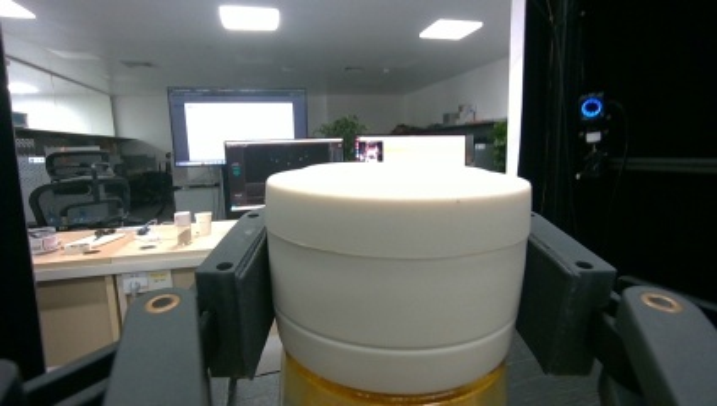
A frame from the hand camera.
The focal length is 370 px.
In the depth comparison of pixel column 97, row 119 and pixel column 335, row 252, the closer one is pixel column 335, row 252.
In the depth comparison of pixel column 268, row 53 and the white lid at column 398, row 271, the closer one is the white lid at column 398, row 271.
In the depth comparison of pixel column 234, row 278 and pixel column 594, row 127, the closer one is pixel column 234, row 278.
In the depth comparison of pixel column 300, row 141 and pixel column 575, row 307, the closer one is pixel column 575, row 307.
